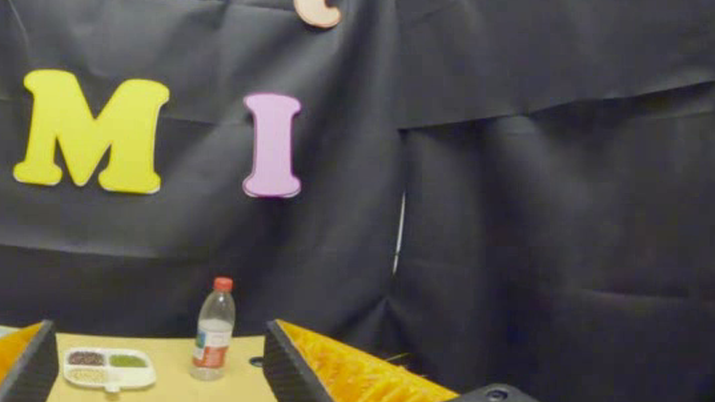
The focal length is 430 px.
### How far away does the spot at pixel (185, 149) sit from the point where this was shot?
Roughly 0.987 meters

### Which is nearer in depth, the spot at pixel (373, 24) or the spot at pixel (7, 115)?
The spot at pixel (7, 115)

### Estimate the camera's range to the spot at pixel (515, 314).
Roughly 0.972 meters

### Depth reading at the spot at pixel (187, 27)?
Roughly 0.969 meters

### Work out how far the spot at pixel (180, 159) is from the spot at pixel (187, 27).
Roughly 0.408 meters

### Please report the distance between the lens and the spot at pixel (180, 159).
Roughly 0.979 meters

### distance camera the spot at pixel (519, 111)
Roughly 1.004 meters

